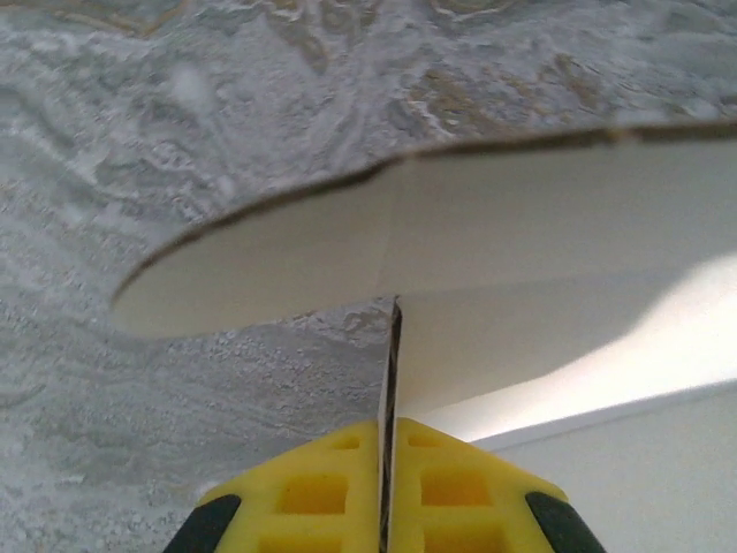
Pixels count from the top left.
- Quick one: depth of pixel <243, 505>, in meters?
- Around 0.061 meters.
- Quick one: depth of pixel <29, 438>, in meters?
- Around 0.176 meters.
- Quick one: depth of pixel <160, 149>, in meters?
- Around 0.192 meters.
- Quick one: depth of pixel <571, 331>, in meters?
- Around 0.197 meters.
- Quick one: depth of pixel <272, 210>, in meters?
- Around 0.196 meters.
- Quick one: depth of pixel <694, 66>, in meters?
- Around 0.229 meters.
